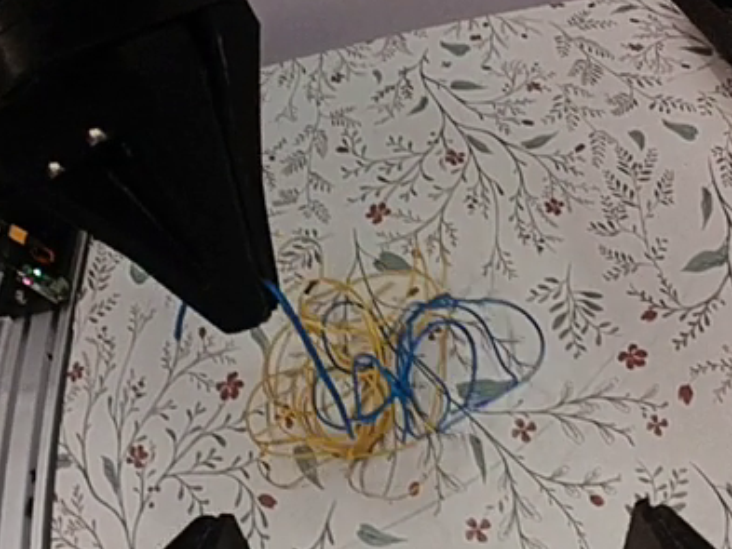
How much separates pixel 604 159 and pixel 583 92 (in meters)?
0.08

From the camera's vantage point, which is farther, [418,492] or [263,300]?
[418,492]

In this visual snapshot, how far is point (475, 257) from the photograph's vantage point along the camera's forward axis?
0.42 meters

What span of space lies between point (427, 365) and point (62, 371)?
269 mm

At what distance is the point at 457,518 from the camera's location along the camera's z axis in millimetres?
321

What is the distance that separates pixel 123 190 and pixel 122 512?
27.8cm

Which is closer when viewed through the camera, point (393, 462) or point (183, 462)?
point (393, 462)

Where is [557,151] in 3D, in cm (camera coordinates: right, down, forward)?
(14.6, -9.3, 46.1)

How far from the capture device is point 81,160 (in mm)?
150

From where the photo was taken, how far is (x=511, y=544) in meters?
0.31

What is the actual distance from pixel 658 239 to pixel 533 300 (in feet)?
0.32

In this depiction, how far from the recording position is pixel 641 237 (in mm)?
398

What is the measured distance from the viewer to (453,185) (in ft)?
1.52

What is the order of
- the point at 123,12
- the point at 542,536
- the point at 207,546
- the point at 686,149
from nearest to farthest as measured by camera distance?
the point at 207,546, the point at 123,12, the point at 542,536, the point at 686,149

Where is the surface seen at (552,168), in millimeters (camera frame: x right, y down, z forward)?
(138, -78, 451)

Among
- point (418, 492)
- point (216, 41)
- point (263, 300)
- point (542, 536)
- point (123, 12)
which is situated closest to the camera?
point (123, 12)

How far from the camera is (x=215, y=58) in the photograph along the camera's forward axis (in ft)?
0.46

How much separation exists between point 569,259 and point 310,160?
0.739ft

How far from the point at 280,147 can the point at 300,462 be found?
277 mm

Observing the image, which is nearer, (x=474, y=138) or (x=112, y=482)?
(x=112, y=482)

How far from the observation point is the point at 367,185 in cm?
48.1

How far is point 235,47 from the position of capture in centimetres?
14.5

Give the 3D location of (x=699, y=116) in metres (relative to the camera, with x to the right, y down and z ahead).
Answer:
(0.268, -0.125, 0.452)
